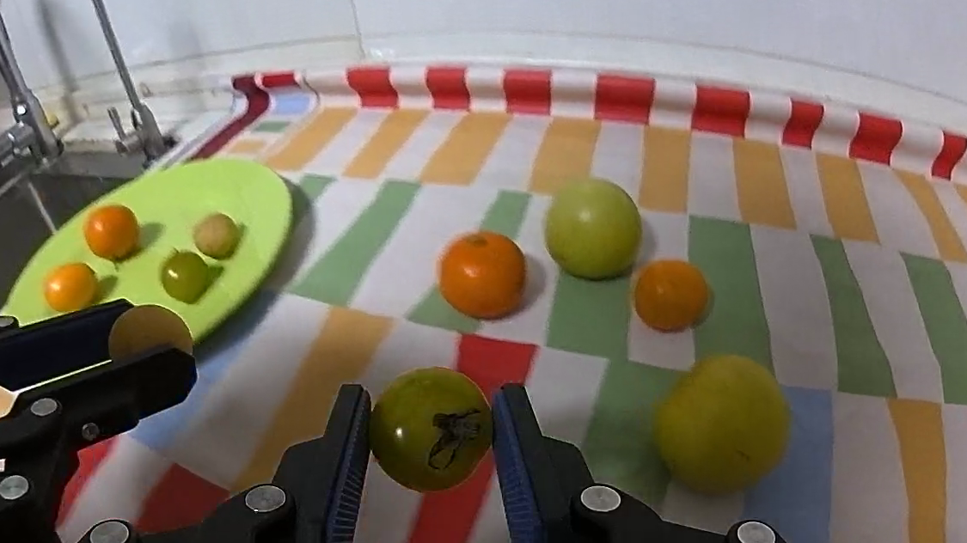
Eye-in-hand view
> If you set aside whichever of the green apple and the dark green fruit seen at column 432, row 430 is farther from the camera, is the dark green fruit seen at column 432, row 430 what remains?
Yes
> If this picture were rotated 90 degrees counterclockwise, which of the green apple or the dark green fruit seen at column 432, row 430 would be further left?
The green apple
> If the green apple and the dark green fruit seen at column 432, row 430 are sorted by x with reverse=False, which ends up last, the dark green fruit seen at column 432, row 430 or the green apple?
The green apple
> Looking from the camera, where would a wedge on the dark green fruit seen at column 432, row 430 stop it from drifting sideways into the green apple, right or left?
Right
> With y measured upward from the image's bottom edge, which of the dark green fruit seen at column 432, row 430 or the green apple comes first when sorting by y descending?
The green apple
